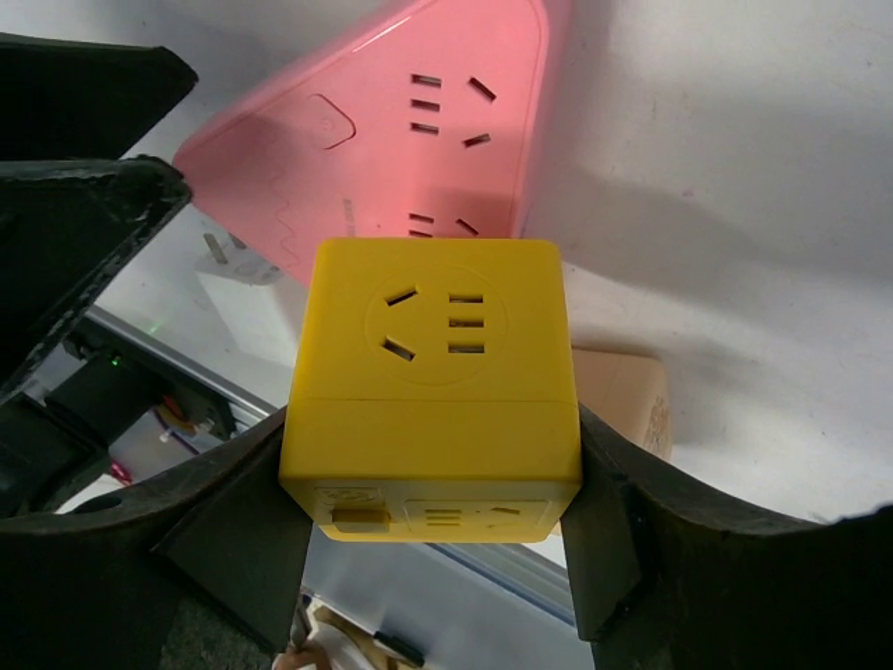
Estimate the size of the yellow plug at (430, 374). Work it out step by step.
True size ~ 7.1 cm
Opposite edges: (428, 540), (433, 240)
Size in the image = sqrt((433 - 428)**2 + (540 - 240)**2) = 300 px
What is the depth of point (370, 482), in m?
0.101
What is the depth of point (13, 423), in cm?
39.0
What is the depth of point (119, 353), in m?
0.458
